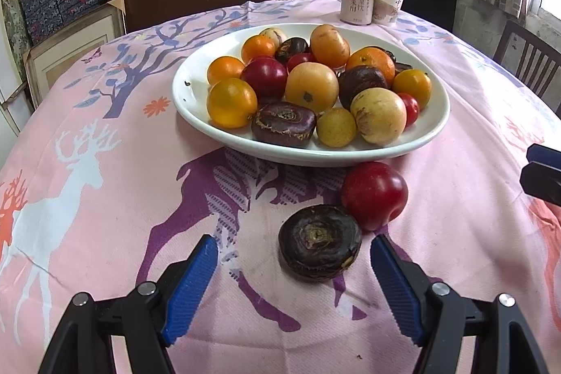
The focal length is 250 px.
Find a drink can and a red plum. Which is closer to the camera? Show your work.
Drink can: pixel (356, 2), depth ~ 38.6 cm
Red plum: pixel (374, 194), depth ~ 12.7 cm
Comparison: 12.7 < 38.6
Closer: red plum
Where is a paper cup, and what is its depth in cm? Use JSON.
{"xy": [389, 3], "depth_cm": 38.7}
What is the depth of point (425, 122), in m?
0.185
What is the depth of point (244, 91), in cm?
16.8
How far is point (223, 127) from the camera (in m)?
0.175
